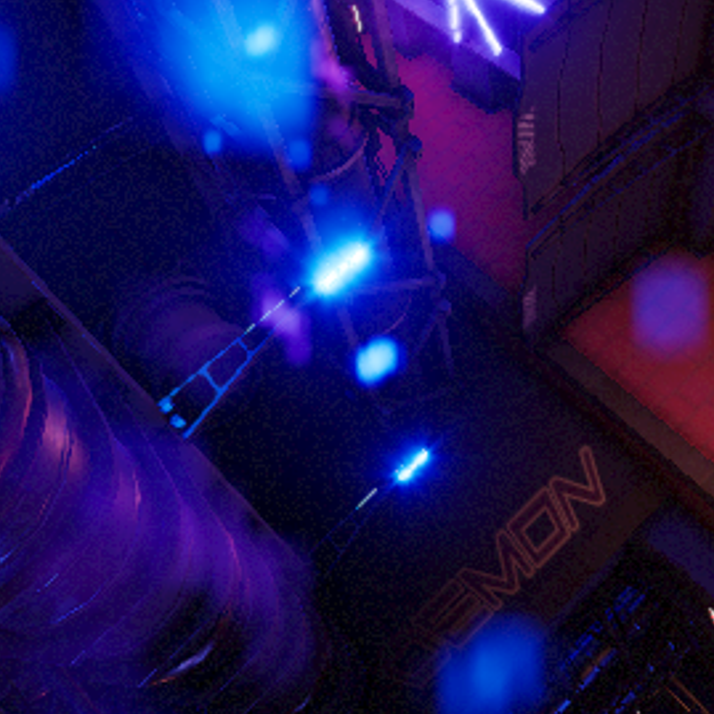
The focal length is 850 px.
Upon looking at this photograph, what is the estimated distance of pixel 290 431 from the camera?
68.2ft

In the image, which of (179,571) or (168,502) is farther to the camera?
(179,571)

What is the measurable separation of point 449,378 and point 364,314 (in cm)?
490

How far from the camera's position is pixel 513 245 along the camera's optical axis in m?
19.1

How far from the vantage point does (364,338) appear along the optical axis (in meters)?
16.0

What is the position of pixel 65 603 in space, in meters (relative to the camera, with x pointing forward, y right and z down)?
(7.11, -2.31, 1.85)

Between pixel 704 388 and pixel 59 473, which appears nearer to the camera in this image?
pixel 59 473

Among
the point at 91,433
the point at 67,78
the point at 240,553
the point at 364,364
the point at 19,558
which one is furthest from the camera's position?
the point at 364,364

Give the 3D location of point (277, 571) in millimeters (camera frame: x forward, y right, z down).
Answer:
(12660, -1152, 2823)

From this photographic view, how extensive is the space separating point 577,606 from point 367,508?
5002mm

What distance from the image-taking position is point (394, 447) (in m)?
20.1

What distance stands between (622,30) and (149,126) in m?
8.49

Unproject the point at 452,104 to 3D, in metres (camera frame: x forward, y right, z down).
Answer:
(21.07, 2.44, -6.53)

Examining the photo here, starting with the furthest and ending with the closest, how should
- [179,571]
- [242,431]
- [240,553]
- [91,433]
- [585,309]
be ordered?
[242,431]
[585,309]
[240,553]
[179,571]
[91,433]

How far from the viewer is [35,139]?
548 inches

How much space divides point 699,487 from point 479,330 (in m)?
6.23

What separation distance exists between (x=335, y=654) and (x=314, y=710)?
893mm

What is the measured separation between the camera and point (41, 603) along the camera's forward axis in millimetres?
6881

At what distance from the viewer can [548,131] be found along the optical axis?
11924mm

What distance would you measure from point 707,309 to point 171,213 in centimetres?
1116

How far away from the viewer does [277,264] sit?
16.2 meters

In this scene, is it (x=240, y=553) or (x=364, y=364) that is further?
(x=364, y=364)

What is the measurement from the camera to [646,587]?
21.2 metres
